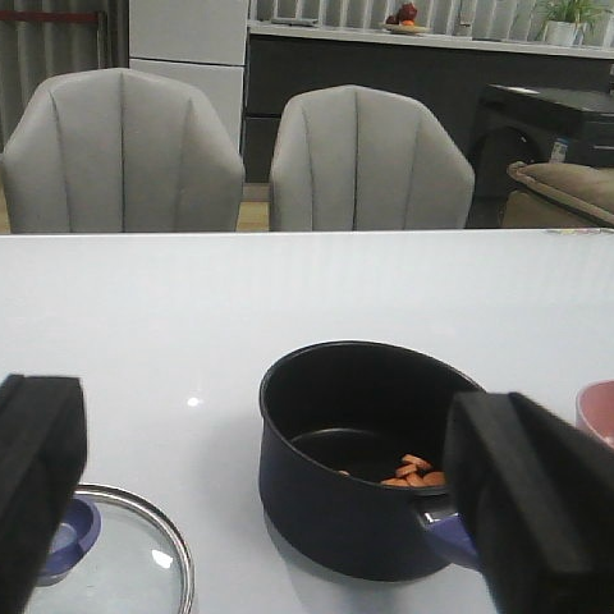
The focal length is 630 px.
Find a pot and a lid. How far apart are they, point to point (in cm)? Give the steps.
Pot: pixel (346, 406), depth ≈ 52.9 cm
Lid: pixel (136, 569), depth ≈ 40.2 cm
Offset across the image ≈ 16.8 cm
Depth offset = 52.9 - 40.2 = 12.7 cm
Distance = √(offset across the image² + depth offset²) = √(16.8² + 12.7²) = 21.1 cm
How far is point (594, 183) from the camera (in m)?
1.651
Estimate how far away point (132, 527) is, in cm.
43.2
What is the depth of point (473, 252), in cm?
98.9
